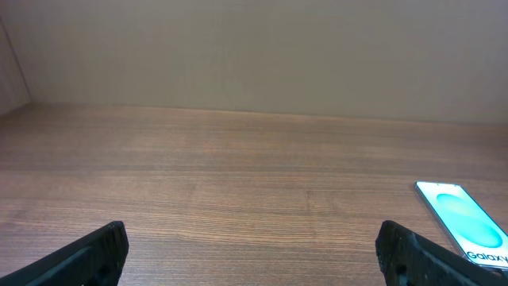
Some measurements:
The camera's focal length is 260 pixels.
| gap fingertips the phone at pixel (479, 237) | 35.9 cm |
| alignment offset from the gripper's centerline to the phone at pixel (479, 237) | right: 27.5 cm, down: 16.8 cm |
